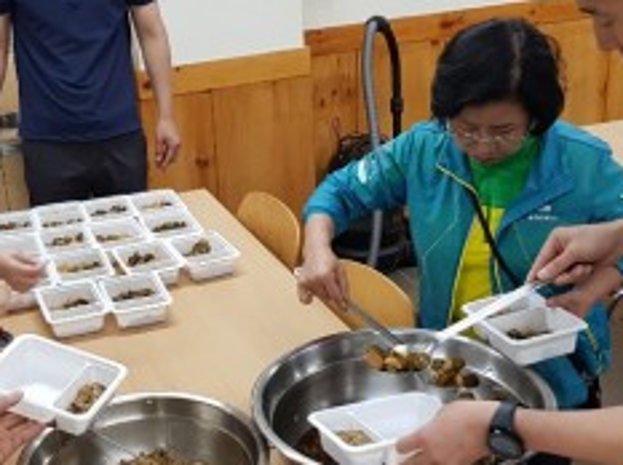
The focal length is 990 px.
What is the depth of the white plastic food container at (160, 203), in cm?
302.1
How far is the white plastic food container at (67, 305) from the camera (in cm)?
230.1
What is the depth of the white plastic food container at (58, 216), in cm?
291.0
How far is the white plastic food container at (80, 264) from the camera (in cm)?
256.5
